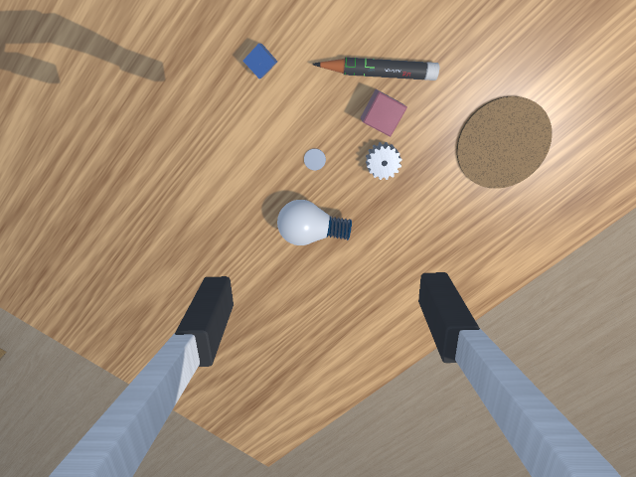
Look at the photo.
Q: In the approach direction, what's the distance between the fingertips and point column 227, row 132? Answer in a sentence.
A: It's 306 mm.
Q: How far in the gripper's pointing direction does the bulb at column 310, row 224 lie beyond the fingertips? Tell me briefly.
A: 259 mm from the fingertips.
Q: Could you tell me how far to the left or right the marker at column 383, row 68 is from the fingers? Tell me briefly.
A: Looks like 59 mm right.
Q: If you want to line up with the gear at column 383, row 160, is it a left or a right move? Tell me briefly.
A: Should be right.
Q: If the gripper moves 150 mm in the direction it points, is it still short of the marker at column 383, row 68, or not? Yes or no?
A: yes
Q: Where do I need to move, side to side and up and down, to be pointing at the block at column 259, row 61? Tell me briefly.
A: 61 mm left and 84 mm up.
